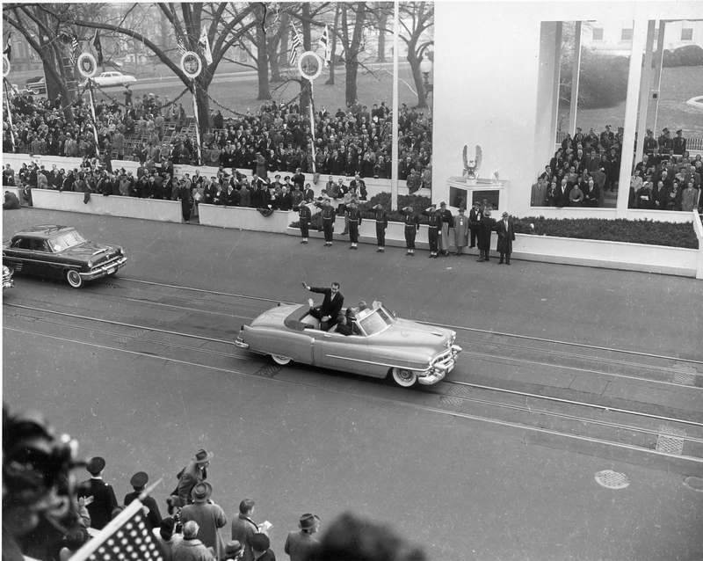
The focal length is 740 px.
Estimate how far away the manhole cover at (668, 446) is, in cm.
1036.7
